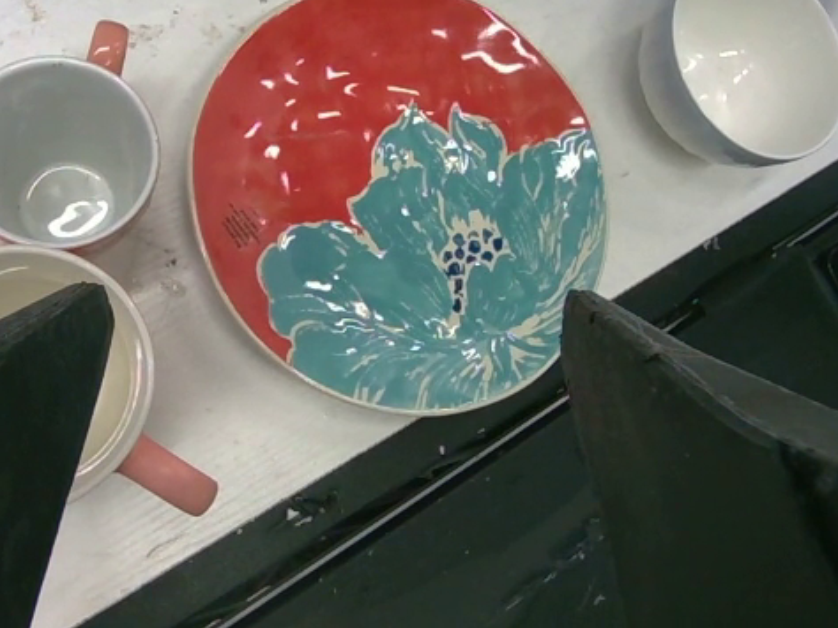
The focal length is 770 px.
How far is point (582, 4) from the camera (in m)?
0.46
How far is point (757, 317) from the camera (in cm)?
44.8
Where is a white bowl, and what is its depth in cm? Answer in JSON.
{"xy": [741, 50], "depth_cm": 44.6}
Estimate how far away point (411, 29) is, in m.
0.39
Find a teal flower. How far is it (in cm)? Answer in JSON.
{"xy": [418, 292], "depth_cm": 37.3}
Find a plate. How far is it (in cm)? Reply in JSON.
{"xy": [398, 177], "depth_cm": 38.4}
